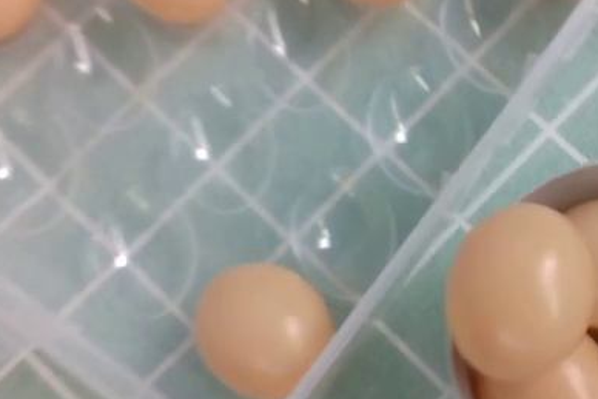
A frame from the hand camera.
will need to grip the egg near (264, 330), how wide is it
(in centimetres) Looks like 4.2 centimetres.
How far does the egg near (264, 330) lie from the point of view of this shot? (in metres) Around 0.282 metres.
